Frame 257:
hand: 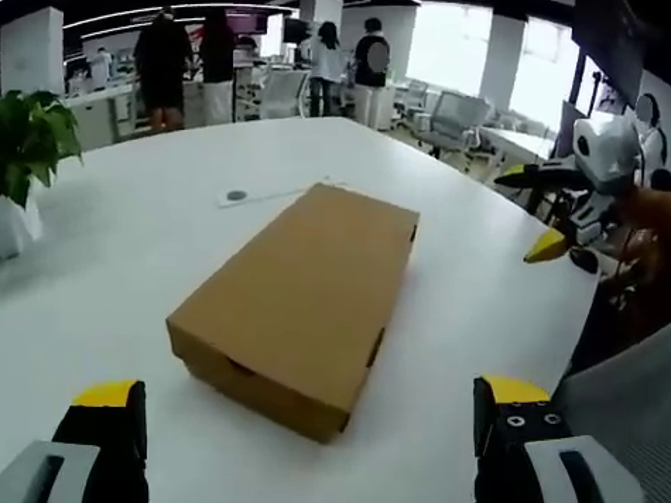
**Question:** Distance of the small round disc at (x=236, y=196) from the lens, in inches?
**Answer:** 21.7 inches

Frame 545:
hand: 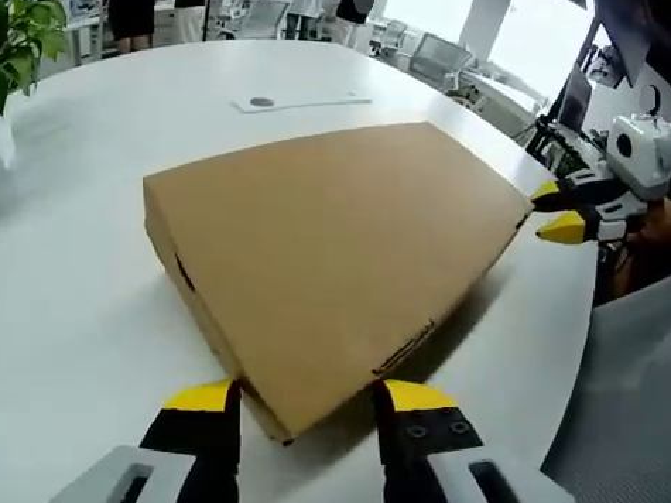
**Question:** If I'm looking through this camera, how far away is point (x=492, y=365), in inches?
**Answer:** 9.1 inches

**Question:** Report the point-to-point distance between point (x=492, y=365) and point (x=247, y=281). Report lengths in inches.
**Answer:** 9.1 inches

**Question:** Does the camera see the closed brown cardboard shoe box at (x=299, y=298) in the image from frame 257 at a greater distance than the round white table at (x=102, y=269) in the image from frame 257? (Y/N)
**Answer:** N

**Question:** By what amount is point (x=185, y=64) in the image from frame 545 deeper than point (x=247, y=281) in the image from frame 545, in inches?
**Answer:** 16.8 inches

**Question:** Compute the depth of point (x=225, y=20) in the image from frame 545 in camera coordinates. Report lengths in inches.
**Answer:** 134.2 inches

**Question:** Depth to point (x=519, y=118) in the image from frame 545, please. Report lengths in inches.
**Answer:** 71.7 inches

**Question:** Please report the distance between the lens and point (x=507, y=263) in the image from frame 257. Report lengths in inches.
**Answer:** 19.7 inches

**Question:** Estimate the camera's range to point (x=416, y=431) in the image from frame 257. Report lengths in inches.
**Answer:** 9.7 inches

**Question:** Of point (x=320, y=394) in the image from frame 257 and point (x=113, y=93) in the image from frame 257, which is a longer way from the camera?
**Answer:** point (x=113, y=93) in the image from frame 257

